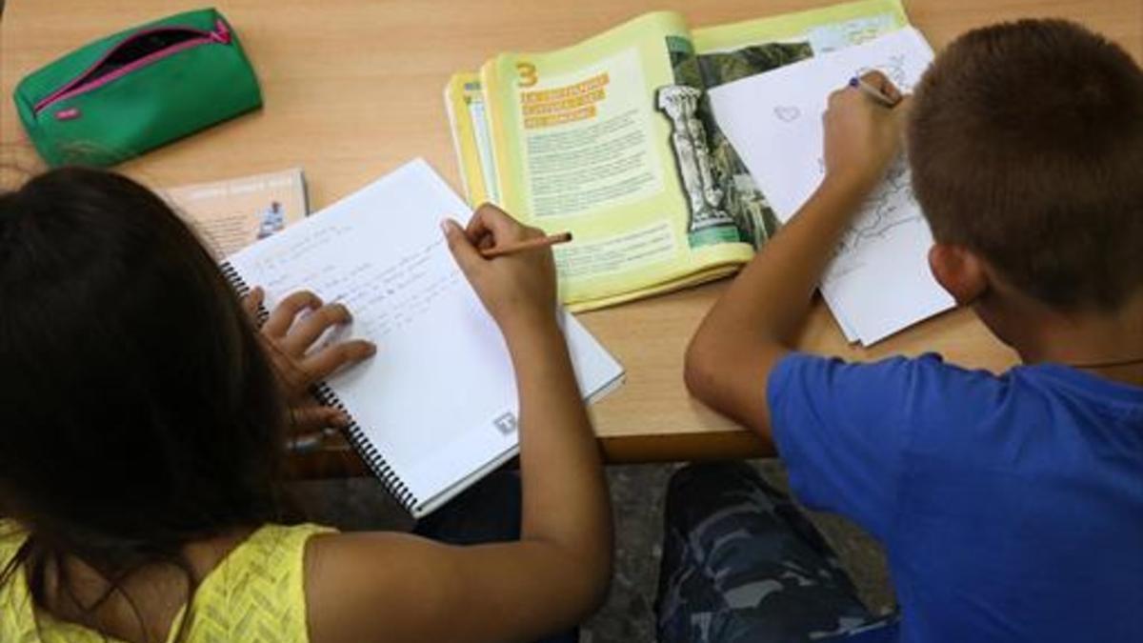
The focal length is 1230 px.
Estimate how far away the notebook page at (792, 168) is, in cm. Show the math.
Edge pixels: (816, 55), (904, 330)
True size ≈ 23.5 cm
Apparent size = √((904 - 816)² + (330 - 55)²) = 289 px
Depth = focal length × true size / apparent size = 1230 × 23.5 / 289 = 100.0 cm
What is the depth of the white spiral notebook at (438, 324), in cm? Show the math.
Edge pixels: (330, 206), (516, 455)
True size ≈ 23.6 cm
Apparent size = √((516 - 330)² + (455 - 206)²) = 311 px
Depth = focal length × true size / apparent size = 1230 × 23.6 / 311 = 93.3 cm
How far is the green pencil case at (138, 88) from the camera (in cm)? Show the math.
Edge pixels: (26, 136), (244, 50)
True size ≈ 19.8 cm
Apparent size = √((244 - 26)² + (136 - 50)²) = 234 px
Depth = focal length × true size / apparent size = 1230 × 19.8 / 234 = 104.1 cm
